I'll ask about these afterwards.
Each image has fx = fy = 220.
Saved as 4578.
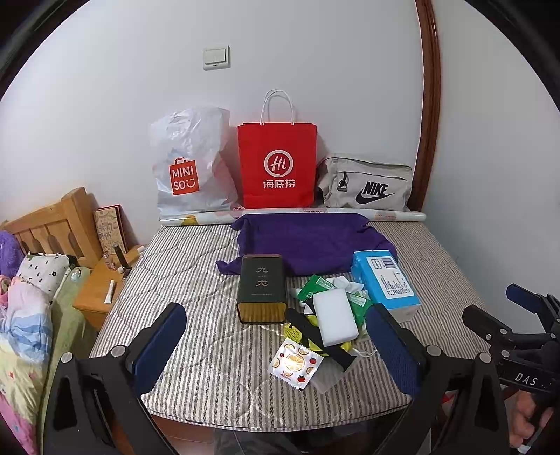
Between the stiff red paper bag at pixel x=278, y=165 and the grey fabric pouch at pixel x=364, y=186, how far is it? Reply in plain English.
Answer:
The distance from the grey fabric pouch at pixel x=364, y=186 to the stiff red paper bag at pixel x=278, y=165 is 278 mm.
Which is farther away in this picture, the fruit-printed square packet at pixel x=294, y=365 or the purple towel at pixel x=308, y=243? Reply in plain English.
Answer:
Of the fruit-printed square packet at pixel x=294, y=365 and the purple towel at pixel x=308, y=243, the one with the larger depth is the purple towel.
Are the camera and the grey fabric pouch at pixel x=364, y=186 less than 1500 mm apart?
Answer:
Yep.
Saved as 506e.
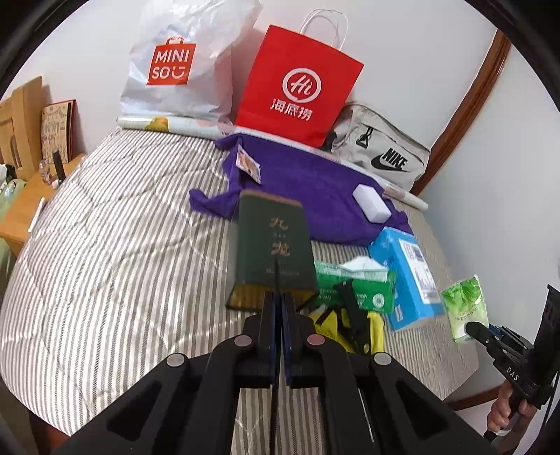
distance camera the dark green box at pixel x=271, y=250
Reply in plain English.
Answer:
Along the camera's viewing axis, the dark green box at pixel x=271, y=250 is 195 mm out.
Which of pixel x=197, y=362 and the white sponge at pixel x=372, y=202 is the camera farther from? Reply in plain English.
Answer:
Between the white sponge at pixel x=372, y=202 and pixel x=197, y=362, the one that lies farther from the camera is the white sponge at pixel x=372, y=202.
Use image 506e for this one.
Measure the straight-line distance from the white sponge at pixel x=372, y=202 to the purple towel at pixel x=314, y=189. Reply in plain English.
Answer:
The estimated distance from the purple towel at pixel x=314, y=189 to the white sponge at pixel x=372, y=202 is 116 mm.
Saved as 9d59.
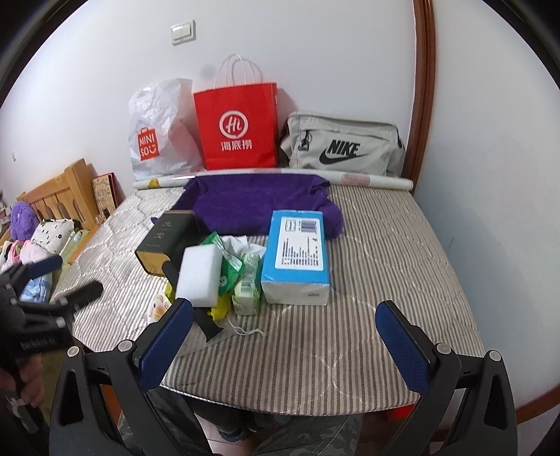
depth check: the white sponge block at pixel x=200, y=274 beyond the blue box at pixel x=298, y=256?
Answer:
Nope.
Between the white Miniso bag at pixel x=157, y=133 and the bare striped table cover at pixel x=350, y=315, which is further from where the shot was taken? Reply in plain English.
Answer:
Of the bare striped table cover at pixel x=350, y=315 and the white Miniso bag at pixel x=157, y=133, the one sitting further away is the white Miniso bag.
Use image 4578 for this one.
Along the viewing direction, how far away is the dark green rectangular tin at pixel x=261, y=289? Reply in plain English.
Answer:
Looking through the camera, the dark green rectangular tin at pixel x=261, y=289 is about 335 mm away.
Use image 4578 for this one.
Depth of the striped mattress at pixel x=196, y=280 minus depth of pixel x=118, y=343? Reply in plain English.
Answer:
The distance from the camera to the striped mattress at pixel x=196, y=280 exceeds that to pixel x=118, y=343 by 160 mm.
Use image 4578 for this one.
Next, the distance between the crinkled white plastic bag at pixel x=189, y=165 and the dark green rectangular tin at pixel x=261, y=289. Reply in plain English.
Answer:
Taking depth into account, the crinkled white plastic bag at pixel x=189, y=165 and the dark green rectangular tin at pixel x=261, y=289 are 406 mm apart.
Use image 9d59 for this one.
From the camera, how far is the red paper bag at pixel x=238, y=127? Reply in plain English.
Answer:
Judging by eye, the red paper bag at pixel x=238, y=127 is 550 mm from the camera.
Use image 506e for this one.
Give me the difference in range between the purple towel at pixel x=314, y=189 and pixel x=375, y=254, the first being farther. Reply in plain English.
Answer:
Depth-wise, the purple towel at pixel x=314, y=189 exceeds pixel x=375, y=254 by 71 mm.
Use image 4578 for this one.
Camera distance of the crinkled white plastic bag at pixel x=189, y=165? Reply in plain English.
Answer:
The distance from the camera to the crinkled white plastic bag at pixel x=189, y=165 is 540 mm.
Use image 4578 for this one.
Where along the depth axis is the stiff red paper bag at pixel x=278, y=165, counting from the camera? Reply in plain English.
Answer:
Relative to the camera, the stiff red paper bag at pixel x=278, y=165 sits at a depth of 622 mm.
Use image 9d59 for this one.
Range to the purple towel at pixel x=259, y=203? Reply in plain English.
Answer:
The distance from the camera to the purple towel at pixel x=259, y=203 is 498 mm.
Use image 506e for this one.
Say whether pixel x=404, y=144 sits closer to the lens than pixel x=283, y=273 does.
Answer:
Nope.
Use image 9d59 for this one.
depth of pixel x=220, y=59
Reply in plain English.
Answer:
From where the picture was taken, pixel x=220, y=59 is about 490 mm away.
